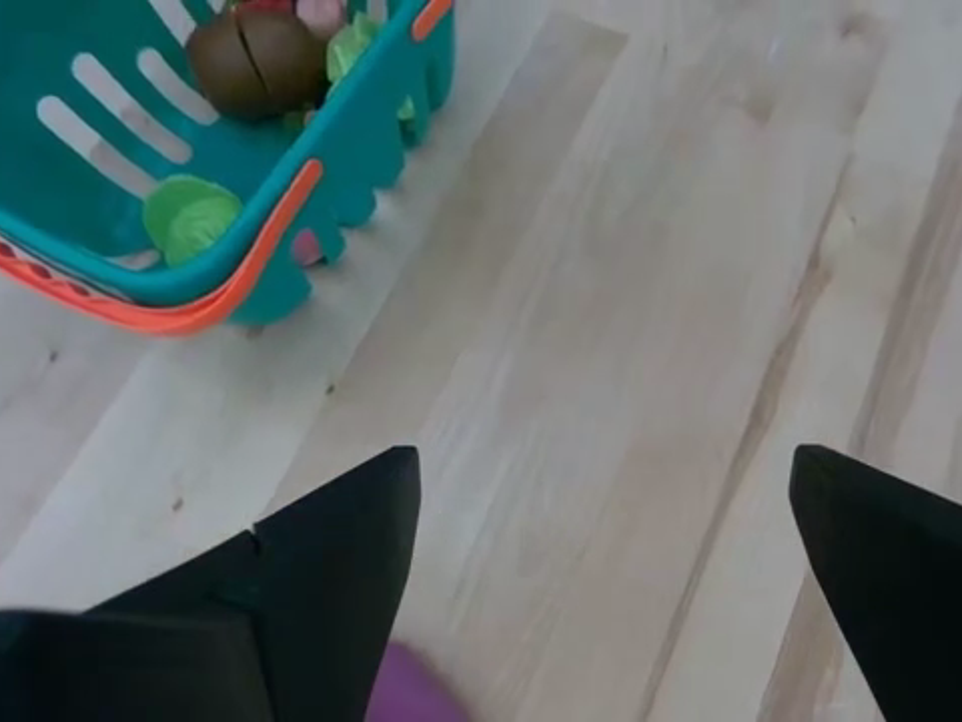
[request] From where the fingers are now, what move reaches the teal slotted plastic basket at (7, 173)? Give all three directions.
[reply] 9.6 inches left; 1.6 inches up; 7.5 inches forward
